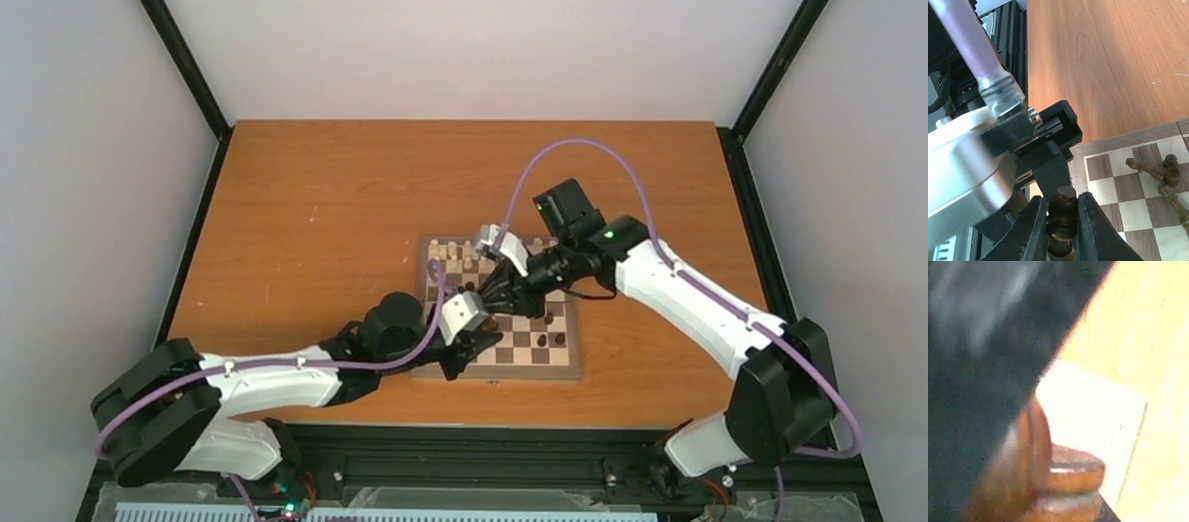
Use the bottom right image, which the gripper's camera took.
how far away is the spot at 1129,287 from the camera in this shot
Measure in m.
0.368 metres
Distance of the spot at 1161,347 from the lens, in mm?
335 millimetres
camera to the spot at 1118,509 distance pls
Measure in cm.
25.6 centimetres
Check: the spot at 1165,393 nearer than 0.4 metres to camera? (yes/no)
yes
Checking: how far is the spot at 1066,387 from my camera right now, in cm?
26.4 centimetres
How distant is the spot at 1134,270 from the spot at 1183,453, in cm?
15.9 centimetres
